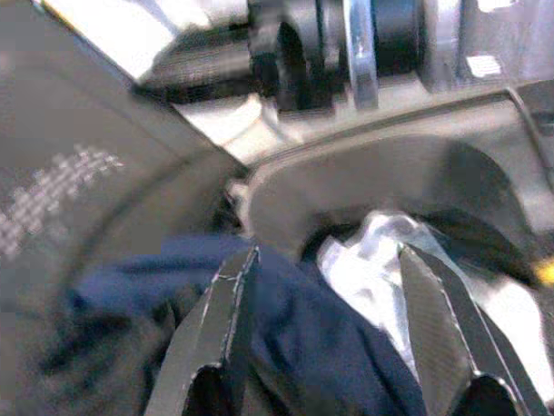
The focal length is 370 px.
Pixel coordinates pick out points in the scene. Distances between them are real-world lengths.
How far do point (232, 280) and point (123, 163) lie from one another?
32.1 cm

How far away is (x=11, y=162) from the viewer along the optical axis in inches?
12.14

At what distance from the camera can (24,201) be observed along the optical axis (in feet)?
1.015

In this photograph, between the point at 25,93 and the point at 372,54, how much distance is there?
1.044 ft

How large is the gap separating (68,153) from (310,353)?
285 mm

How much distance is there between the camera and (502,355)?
6.7 centimetres

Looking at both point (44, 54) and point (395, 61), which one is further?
point (44, 54)

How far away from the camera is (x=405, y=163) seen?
30.9 cm

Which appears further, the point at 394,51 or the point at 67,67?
the point at 67,67

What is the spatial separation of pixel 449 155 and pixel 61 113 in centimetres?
34.1

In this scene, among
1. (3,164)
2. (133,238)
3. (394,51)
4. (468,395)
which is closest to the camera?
(468,395)

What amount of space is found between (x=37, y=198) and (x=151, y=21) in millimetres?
349

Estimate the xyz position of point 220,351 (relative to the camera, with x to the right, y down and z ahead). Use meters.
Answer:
(-0.011, 0.027, 0.070)

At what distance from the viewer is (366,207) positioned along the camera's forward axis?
34.9 cm

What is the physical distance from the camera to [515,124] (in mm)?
262

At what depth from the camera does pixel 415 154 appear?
30.1cm

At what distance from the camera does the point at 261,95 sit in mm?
159

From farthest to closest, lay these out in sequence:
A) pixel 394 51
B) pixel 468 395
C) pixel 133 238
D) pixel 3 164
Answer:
1. pixel 133 238
2. pixel 3 164
3. pixel 394 51
4. pixel 468 395

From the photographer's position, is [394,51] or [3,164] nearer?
[394,51]

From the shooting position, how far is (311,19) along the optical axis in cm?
13.6

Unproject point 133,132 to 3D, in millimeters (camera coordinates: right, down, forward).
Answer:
(-148, -78, 382)

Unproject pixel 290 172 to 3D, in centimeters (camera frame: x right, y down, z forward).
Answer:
(1.3, -3.4, 35.3)

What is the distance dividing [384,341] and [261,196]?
191 mm
